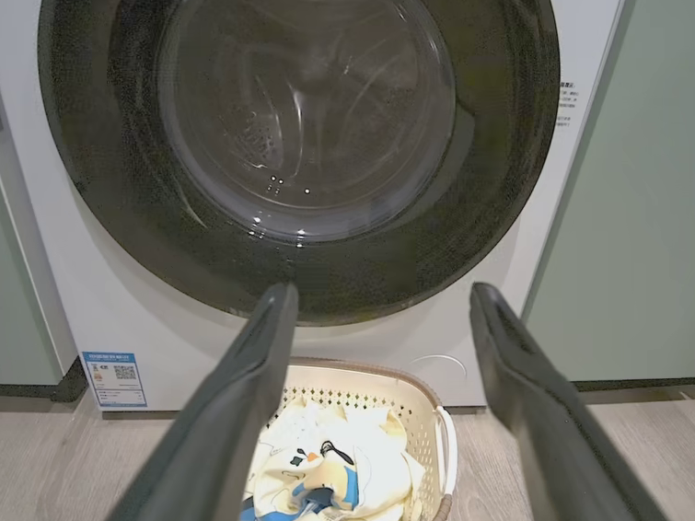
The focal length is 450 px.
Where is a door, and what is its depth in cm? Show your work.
Location: (102, 186)
Opposite edges: (45, 117), (557, 117)
Span in pixels = 557 - 45 = 512 px
Physical span ≈ 47.5 cm
Distance = focal length * physical span / span in pixels = 450 * 47.5 / 512 = 41.7 cm
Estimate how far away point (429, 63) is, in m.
0.447
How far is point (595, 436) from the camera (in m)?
0.062
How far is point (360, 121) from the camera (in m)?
0.493
